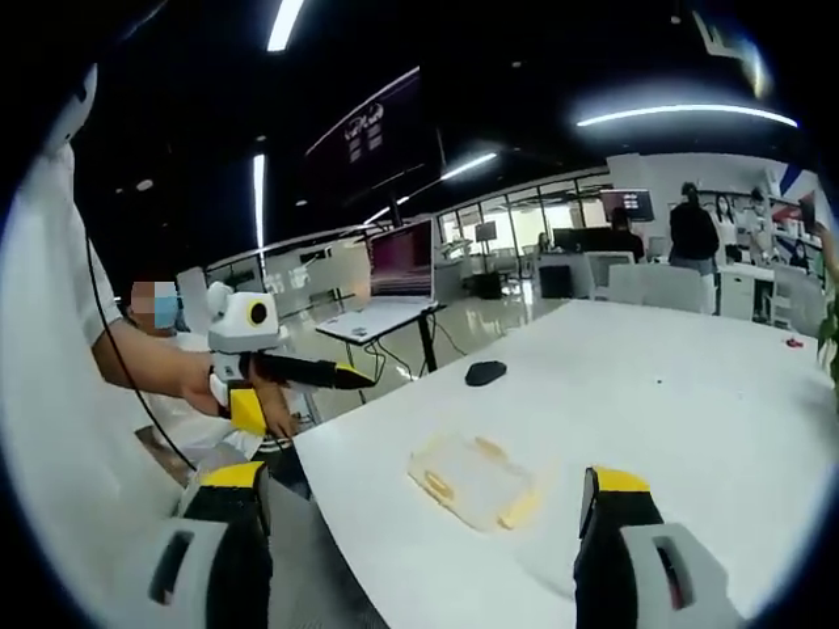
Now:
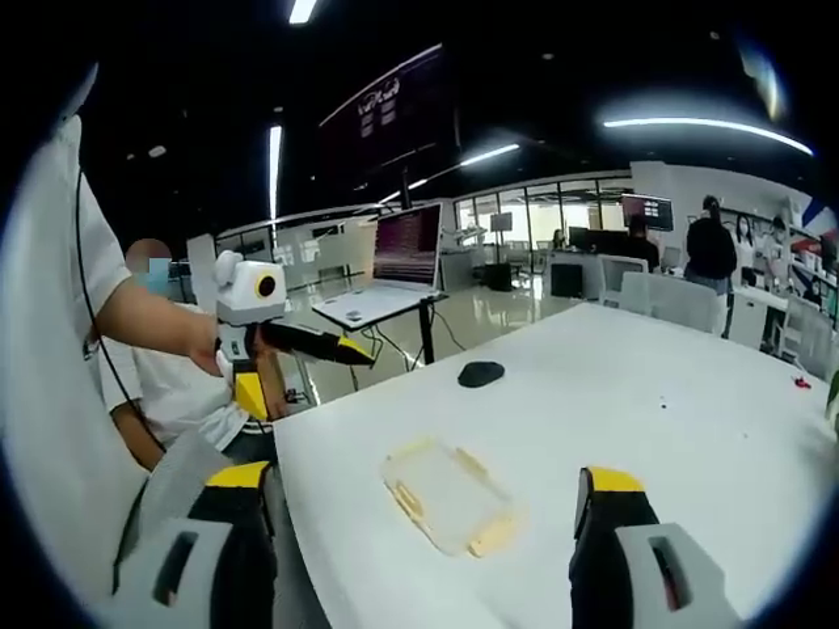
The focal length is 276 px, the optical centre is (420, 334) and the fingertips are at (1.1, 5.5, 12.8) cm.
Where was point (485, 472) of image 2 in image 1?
[504, 455]
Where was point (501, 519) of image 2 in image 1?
[525, 495]
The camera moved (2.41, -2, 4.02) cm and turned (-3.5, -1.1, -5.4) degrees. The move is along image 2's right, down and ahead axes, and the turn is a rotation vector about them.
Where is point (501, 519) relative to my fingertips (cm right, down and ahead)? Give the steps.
Same point in image 1: (525, 495)
Lens distortion: too large to triangulate
Depth by eye ≈ 25.7 cm
Right of the camera ≈ 9.3 cm
Down from the camera ≈ 21.4 cm
From the fingertips = (right, down, depth) − fingertips = (9.3, 21.4, 25.7) − (1.1, 5.5, 12.8) = (8.2, 15.9, 12.9) cm
Would the fingertips close on that exact spot? no
